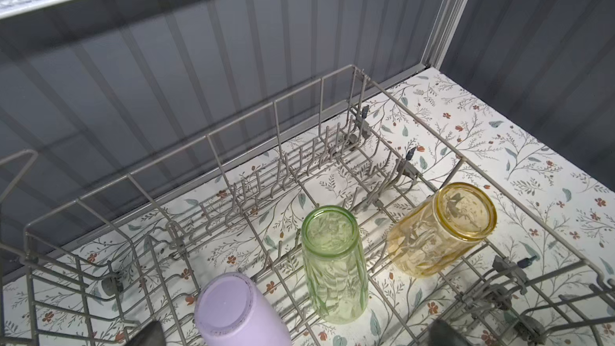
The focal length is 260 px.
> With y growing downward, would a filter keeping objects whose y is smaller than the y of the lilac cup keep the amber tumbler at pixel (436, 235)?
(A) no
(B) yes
B
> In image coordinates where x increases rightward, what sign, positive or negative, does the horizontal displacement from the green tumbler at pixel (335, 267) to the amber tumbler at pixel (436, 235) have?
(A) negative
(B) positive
B
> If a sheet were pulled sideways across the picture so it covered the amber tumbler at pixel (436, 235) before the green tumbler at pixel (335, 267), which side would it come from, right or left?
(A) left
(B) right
B
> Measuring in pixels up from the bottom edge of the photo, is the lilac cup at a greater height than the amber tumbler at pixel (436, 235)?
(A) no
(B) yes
A
